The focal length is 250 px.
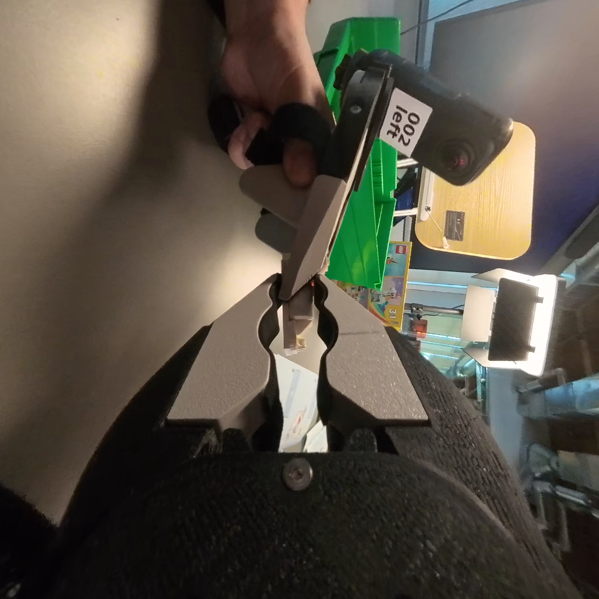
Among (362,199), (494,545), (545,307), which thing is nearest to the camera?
(494,545)

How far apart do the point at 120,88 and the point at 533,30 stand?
1.57 metres

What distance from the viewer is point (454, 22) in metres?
0.99

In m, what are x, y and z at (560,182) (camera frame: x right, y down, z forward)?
(1.428, -0.642, 1.377)

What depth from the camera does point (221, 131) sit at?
187 mm

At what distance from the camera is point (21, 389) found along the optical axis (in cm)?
10.7

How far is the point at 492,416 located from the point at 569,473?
127.6 centimetres

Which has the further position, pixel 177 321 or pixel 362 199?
pixel 362 199

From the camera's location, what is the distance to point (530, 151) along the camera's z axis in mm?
576

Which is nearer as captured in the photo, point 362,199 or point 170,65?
point 170,65

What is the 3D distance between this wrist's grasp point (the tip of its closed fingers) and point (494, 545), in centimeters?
12.8

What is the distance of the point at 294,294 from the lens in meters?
0.13

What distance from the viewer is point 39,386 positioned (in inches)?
4.43

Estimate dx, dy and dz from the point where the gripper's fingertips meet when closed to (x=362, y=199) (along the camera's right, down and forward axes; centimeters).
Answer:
(6.8, -9.4, 11.5)

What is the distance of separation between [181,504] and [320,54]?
377mm

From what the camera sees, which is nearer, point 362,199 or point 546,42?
point 362,199

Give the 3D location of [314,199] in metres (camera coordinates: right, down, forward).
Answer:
(0.008, -0.049, 0.123)

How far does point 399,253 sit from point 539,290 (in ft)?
0.95

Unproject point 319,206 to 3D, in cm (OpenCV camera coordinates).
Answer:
(1.0, -4.5, 12.2)

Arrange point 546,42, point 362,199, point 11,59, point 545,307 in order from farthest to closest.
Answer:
1. point 546,42
2. point 545,307
3. point 362,199
4. point 11,59

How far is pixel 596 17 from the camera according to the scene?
88.9cm

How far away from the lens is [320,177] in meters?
0.12

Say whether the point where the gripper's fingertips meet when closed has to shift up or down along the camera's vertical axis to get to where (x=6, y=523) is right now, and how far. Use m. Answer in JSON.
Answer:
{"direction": "down", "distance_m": 0.109}

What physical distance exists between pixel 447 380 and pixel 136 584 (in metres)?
0.08

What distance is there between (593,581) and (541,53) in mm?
5036

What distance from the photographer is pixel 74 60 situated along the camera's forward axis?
0.11 metres

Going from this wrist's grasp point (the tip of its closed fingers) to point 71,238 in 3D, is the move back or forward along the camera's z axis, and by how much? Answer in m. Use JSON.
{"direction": "back", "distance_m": 0.036}
